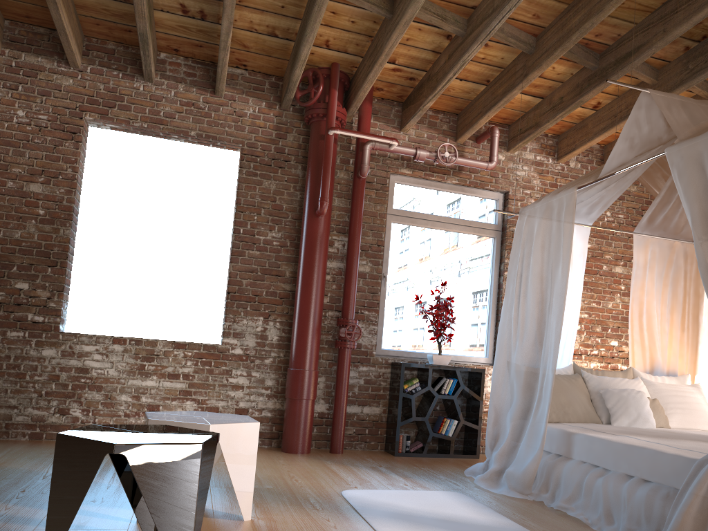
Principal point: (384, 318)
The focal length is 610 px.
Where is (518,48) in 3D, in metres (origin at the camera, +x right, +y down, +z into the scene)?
(1.03, -2.10, 4.73)

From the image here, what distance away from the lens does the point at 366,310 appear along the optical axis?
18.9 feet

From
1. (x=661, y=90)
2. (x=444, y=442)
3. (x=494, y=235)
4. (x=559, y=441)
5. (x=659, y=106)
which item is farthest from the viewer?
(x=494, y=235)

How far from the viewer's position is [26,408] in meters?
4.89

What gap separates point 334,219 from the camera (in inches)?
225

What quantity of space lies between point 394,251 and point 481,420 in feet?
6.02

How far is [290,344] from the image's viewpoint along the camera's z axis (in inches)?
218

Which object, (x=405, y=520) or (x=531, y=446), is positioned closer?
(x=405, y=520)

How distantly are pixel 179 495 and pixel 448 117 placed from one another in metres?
4.92

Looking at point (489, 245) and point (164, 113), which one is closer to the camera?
point (164, 113)

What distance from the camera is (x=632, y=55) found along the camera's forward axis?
14.9 ft

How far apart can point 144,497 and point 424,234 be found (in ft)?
14.4

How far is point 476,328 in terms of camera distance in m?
6.21

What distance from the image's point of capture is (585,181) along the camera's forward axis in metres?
4.16

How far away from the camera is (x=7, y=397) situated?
4849mm

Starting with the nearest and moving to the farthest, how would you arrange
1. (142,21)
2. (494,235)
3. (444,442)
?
1. (142,21)
2. (444,442)
3. (494,235)

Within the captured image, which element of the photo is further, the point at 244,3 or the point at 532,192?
the point at 532,192

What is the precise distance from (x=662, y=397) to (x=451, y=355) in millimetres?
1991

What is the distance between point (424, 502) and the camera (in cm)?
370

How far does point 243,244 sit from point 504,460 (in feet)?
9.58

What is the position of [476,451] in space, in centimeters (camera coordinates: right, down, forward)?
(87, 125, 574)

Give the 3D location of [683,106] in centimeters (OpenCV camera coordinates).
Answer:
(180, -128, 369)

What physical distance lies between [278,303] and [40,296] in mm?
1920
